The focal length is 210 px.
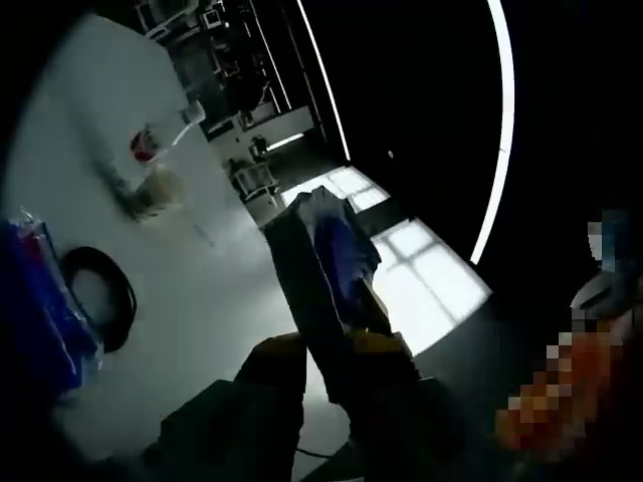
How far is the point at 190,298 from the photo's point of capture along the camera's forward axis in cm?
30.3

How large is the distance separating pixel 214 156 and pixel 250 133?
457.8cm

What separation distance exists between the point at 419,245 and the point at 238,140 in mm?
3066

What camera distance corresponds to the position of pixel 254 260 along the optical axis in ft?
2.712

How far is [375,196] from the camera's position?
381.7 cm

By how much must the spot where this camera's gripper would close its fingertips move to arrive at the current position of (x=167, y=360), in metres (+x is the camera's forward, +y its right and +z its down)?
(0.051, -0.199, 0.102)

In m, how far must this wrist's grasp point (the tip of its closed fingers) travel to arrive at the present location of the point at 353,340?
0.033

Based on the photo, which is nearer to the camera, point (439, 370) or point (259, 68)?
point (439, 370)

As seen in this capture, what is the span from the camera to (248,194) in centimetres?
324.3

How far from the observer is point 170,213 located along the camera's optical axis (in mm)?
342

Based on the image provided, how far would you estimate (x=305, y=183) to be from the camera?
183.32 inches

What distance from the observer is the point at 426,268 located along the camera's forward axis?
2.569 metres

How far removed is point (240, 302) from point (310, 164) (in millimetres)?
5187

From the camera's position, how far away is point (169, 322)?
0.221 m

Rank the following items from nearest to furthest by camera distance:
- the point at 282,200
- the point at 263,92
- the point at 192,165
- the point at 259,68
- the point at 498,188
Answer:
the point at 192,165 < the point at 498,188 < the point at 263,92 < the point at 259,68 < the point at 282,200

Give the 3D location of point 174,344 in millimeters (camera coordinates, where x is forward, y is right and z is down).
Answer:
(207, -209, 144)

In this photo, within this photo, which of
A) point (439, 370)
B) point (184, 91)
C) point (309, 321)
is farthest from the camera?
point (439, 370)

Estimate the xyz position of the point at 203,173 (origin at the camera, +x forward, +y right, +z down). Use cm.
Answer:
(62.9, -43.6, -23.1)

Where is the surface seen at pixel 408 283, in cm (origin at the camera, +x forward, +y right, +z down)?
(250.0, 101.0, 55.9)

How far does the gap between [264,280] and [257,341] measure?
38.1 cm

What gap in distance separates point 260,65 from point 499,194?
342.0 centimetres

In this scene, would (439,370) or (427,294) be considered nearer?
(439,370)

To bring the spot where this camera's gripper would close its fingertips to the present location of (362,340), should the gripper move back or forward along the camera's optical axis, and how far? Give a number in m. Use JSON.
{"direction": "back", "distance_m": 0.028}

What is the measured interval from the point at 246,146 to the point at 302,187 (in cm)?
184.9

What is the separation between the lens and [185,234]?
378mm

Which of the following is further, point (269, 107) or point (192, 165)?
point (269, 107)

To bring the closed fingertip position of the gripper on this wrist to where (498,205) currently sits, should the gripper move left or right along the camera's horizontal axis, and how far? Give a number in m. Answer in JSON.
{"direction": "right", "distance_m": 1.569}
